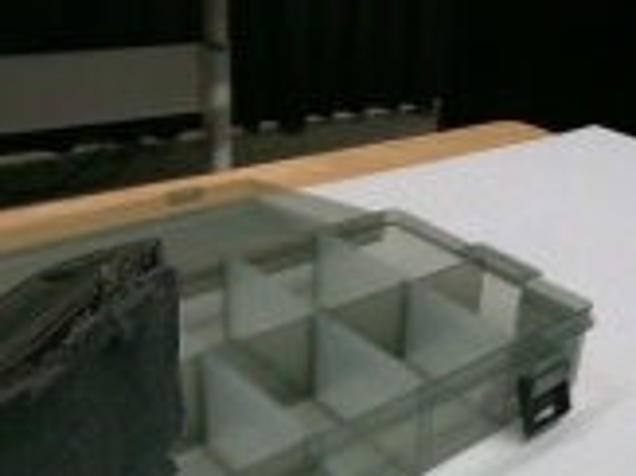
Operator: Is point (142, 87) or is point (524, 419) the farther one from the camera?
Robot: point (142, 87)
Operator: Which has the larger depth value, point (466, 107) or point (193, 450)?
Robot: point (466, 107)
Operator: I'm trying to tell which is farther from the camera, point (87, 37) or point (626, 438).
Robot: point (87, 37)
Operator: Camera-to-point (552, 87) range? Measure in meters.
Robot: 1.36 m
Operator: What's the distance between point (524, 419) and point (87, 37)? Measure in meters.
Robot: 1.84 m
